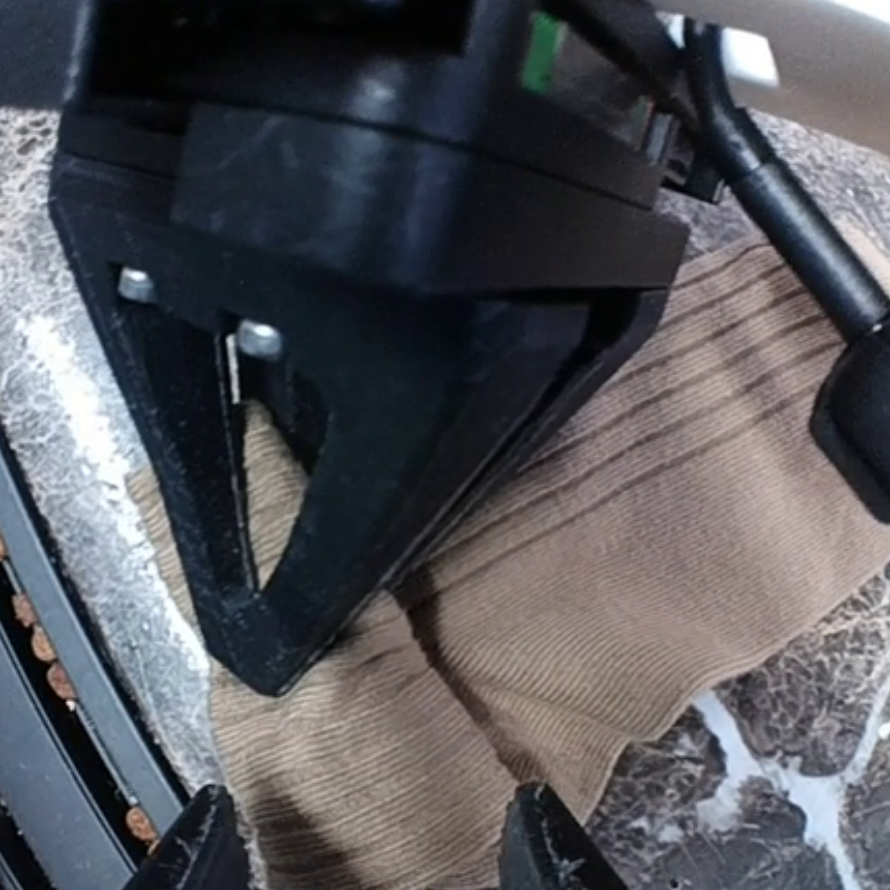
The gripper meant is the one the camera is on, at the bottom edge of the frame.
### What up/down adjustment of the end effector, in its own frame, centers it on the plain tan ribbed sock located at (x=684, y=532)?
2.6 cm up

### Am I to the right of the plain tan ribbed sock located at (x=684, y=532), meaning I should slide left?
no

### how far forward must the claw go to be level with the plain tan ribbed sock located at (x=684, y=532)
roughly 4.8 cm

